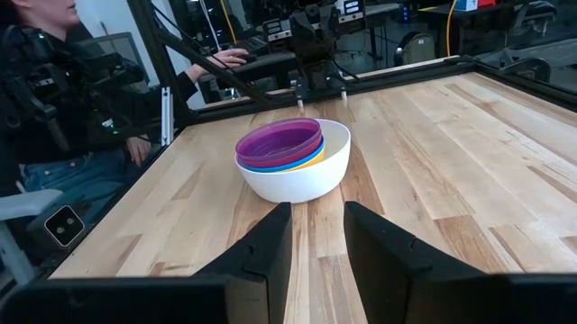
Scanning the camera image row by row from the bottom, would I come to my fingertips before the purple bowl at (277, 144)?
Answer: yes
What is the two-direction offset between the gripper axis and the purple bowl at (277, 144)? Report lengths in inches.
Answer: 1.3 inches to the left, 2.9 inches down
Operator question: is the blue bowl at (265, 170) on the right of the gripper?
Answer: no
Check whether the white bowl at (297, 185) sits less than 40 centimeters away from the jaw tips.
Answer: yes
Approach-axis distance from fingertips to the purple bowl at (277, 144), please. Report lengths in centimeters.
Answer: 32.7 centimeters
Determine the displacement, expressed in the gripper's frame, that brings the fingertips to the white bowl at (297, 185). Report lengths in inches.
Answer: 0.1 inches to the left, 3.6 inches down, 8.6 inches forward
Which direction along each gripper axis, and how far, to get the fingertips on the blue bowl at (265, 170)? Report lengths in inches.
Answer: 1.6 inches to the left, 2.9 inches down, 8.9 inches forward
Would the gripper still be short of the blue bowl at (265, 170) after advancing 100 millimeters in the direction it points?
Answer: yes
